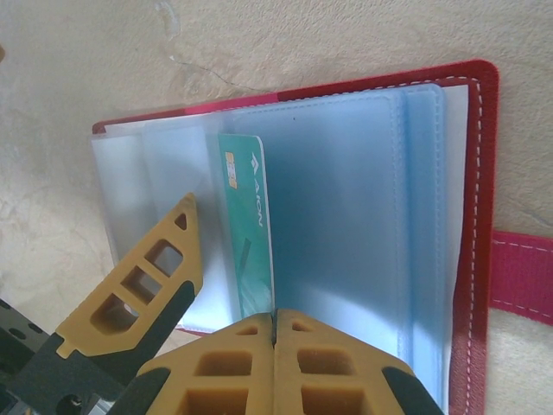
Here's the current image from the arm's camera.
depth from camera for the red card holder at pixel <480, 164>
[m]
0.083
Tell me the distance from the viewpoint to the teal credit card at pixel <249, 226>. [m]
0.099
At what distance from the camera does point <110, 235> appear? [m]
0.184
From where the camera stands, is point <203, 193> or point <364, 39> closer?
point <364, 39>
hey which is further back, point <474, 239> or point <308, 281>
point <308, 281>
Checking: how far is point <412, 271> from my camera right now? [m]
0.098
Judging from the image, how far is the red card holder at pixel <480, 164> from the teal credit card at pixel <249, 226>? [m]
0.062
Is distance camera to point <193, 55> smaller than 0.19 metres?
yes
